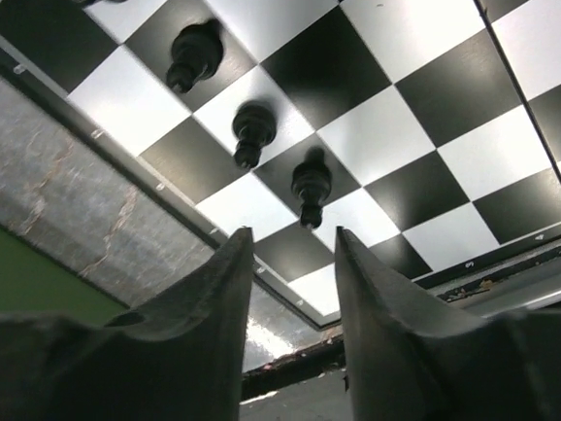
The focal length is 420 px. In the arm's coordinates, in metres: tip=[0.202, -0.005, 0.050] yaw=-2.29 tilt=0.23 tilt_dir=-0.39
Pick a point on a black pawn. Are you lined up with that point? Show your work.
Black pawn: at (311, 173)
Spot straight below the gripper: (296, 209)
Offset right in the image ~ 0.006 m
Offset up in the image ~ 0.012 m
Image right, in the arm's axes = (cos(yaw), sin(yaw)) = (cos(-2.29), sin(-2.29)) = (-0.659, -0.752)
Image up, in the arm's axes = (-sin(yaw), cos(yaw)) = (0.752, -0.659)
Move = offset right * image right + offset up * image up = 0.006 * (-0.659, -0.752) + 0.012 * (0.752, -0.659) = (0.005, -0.012) m
Target = tip + move = (0.202, -0.005) + (0.005, -0.012) = (0.207, -0.017) m
Distance to move = sqrt(0.005**2 + (-0.012)**2) = 0.013 m
Lined up (within 0.02 m)? 0.013 < 0.02, so yes
